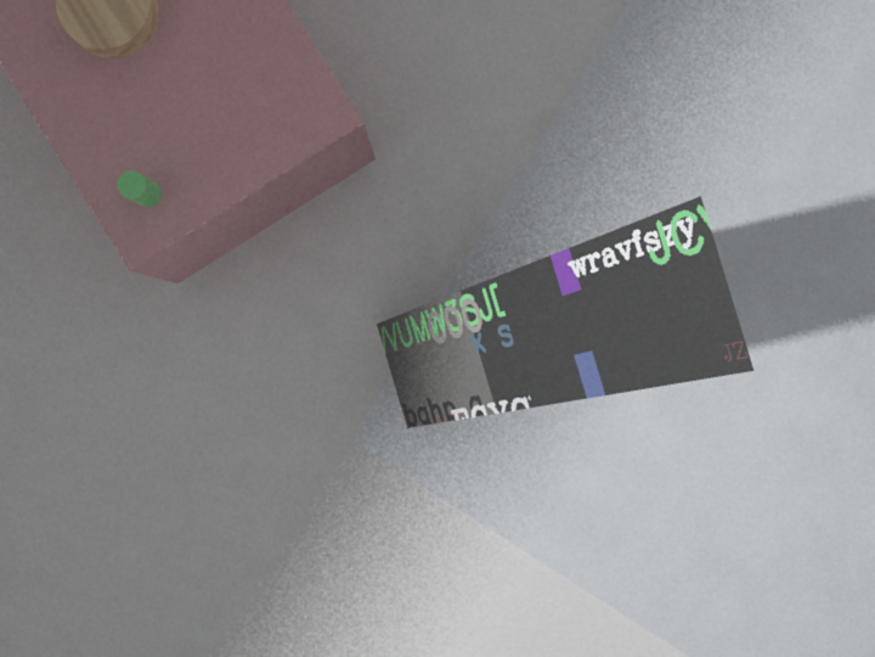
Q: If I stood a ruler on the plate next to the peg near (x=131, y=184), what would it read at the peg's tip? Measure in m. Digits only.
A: 0.017
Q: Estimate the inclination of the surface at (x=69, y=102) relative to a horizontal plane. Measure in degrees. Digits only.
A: 0
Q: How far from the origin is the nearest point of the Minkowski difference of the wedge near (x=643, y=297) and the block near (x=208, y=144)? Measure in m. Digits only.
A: 0.056
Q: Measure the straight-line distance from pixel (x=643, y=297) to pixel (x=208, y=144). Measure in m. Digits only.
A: 0.158
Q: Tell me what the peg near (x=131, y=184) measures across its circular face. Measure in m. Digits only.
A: 0.009
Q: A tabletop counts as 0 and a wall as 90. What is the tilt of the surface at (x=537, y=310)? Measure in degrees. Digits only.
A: 58
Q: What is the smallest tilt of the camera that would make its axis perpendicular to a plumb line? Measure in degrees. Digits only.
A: 89
